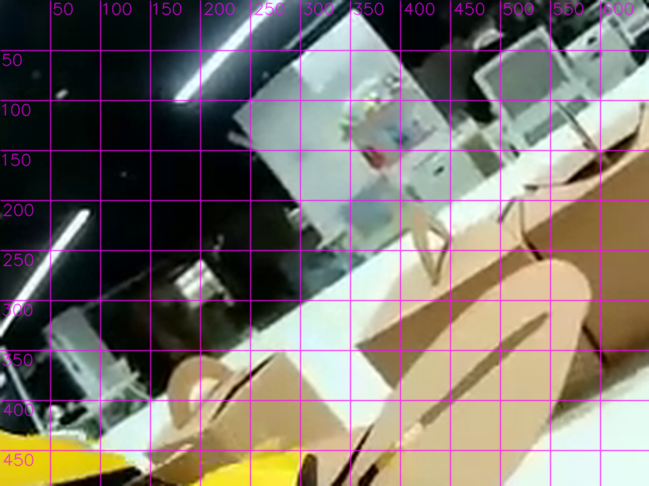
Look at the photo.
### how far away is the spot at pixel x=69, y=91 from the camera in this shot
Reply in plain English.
The camera is separated from the spot at pixel x=69, y=91 by 299.0 cm.

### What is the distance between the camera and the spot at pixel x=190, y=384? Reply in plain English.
Along the camera's viewing axis, the spot at pixel x=190, y=384 is 35.5 cm out.

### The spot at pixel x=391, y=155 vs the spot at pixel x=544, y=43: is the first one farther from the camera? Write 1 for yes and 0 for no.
1

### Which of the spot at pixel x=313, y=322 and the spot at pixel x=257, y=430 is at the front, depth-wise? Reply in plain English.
Of the spot at pixel x=313, y=322 and the spot at pixel x=257, y=430, the lower depth value goes to the spot at pixel x=257, y=430.

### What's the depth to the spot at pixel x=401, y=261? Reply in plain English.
The z-distance from the camera to the spot at pixel x=401, y=261 is 84.2 cm.

